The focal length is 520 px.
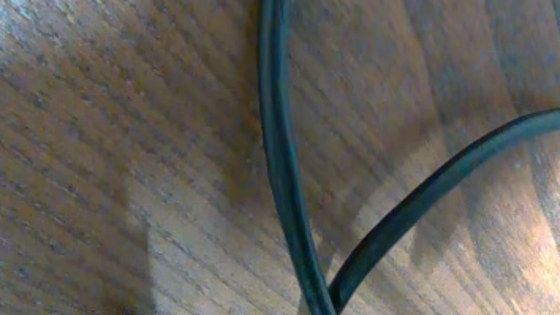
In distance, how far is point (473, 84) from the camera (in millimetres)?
101

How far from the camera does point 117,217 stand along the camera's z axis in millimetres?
85

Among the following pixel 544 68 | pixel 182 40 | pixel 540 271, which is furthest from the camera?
pixel 540 271

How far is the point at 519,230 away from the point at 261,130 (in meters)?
0.074

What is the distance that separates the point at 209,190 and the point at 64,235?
25 mm

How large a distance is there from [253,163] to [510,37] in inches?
2.18

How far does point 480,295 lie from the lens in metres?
0.128

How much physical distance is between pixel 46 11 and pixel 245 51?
0.094 feet

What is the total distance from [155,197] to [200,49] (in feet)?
0.083

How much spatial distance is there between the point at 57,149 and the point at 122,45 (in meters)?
0.018

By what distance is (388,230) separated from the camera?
10.4 centimetres

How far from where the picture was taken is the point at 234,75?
0.271 feet

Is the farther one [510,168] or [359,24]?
[510,168]

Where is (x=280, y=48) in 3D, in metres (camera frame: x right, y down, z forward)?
(0.000, -0.017, 0.081)

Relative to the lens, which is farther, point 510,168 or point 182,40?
point 510,168

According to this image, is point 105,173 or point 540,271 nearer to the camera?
point 105,173

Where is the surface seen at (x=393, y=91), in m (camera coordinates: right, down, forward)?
(0.021, -0.012, 0.095)

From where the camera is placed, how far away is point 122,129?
7.9cm

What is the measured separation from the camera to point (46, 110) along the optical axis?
0.244 ft

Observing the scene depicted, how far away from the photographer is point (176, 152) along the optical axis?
3.31 inches

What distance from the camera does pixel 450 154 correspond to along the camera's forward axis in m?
0.106

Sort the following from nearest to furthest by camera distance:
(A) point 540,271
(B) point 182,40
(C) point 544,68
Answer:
(B) point 182,40, (C) point 544,68, (A) point 540,271

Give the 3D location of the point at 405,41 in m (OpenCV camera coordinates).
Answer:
(0.022, -0.020, 0.092)
